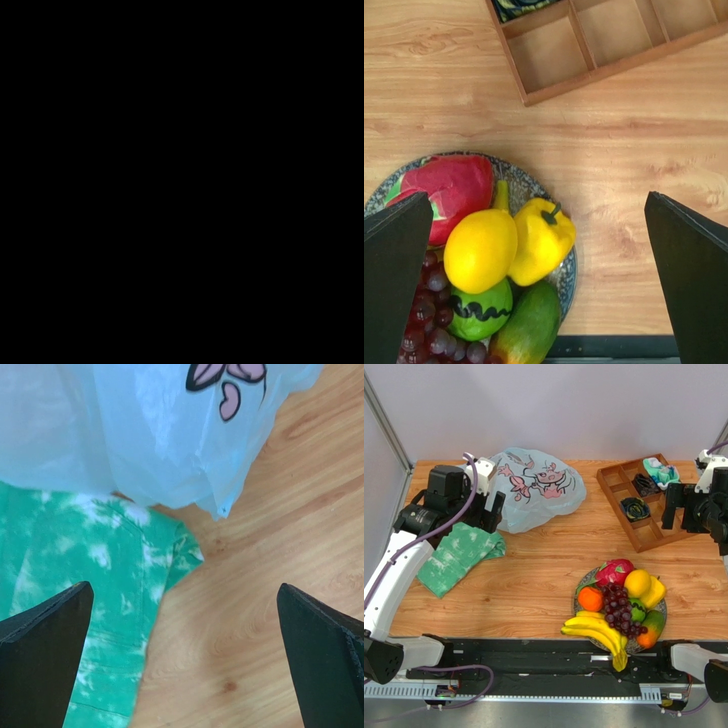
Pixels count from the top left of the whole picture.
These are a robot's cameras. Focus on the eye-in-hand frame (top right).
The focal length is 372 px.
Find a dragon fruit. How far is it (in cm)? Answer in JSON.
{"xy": [448, 187], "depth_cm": 36.4}
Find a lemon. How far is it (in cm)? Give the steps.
Pixel: (478, 250)
Edge pixels: (462, 291), (499, 208)
Span in the image = sqrt((499 - 462)**2 + (291 - 208)**2) = 91 px
Actual span ~ 8.3 cm
Depth = focal length * actual span / span in the image = 372 * 8.3 / 91 = 33.9 cm
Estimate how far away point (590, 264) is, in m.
0.455
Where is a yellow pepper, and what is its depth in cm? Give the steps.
Pixel: (543, 239)
Edge pixels: (538, 280), (548, 200)
Span in the image = sqrt((548 - 538)**2 + (280 - 200)**2) = 81 px
Actual span ~ 8.5 cm
Depth = focal length * actual span / span in the image = 372 * 8.5 / 81 = 39.0 cm
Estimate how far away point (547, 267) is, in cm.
38.7
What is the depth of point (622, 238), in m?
0.454
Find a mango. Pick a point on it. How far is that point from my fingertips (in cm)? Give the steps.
Where the fingertips would meet: at (537, 198), depth ~ 14.9 cm
Mango: at (526, 329), depth ~ 39.5 cm
Forward = object depth - fingertip depth = 39.5 - 14.9 = 24.6 cm
Right of the fingertips ~ -1.3 cm
Down from the fingertips ~ 16.9 cm
Straight-line distance = sqrt(forward**2 + right**2 + down**2) = sqrt(24.6**2 + (-1.3)**2 + 16.9**2) = 29.9 cm
